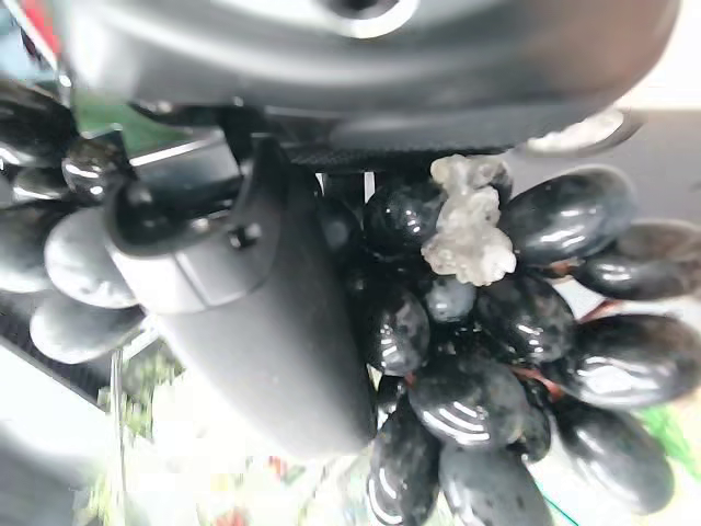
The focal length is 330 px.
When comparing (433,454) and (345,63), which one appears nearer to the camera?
(345,63)

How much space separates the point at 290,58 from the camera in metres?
0.04

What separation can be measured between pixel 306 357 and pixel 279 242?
25 millimetres

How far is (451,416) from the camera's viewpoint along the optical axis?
0.244 ft

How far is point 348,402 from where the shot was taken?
0.08 m

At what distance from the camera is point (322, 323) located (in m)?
0.07

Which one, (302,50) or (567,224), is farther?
(567,224)

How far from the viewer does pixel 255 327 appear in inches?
2.30

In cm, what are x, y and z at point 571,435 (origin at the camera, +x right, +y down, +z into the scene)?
(6.0, 4.4, 8.9)

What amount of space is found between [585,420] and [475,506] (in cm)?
3.9

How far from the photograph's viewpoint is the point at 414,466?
0.273 ft

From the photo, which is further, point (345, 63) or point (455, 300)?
point (455, 300)

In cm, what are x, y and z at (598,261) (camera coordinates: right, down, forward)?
(5.8, -0.3, 7.7)

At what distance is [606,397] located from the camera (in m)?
0.08

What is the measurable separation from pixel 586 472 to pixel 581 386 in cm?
2.9

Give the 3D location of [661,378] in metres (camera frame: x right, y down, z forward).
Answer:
(0.069, 0.023, 0.073)

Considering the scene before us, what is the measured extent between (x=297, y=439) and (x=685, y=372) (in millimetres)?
89

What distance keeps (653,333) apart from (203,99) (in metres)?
0.10

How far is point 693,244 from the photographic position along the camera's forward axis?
74mm

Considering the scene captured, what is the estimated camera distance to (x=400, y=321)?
7.4cm

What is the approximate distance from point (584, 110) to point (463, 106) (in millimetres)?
21
